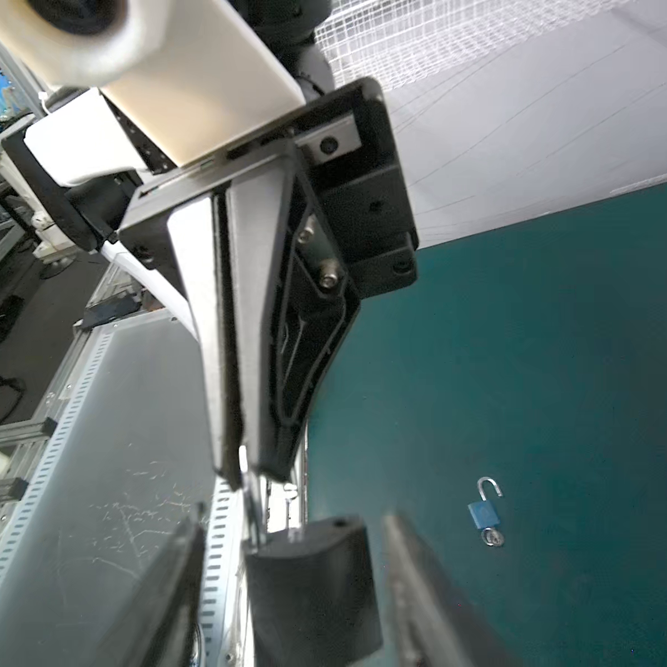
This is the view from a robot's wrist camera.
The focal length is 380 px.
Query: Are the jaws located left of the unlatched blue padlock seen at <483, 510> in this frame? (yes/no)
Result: yes
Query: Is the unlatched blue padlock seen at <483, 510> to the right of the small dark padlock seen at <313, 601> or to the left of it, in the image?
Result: right
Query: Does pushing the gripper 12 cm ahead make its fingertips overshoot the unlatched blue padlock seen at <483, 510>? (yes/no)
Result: no
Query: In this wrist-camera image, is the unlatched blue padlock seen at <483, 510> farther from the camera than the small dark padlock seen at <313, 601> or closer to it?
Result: farther
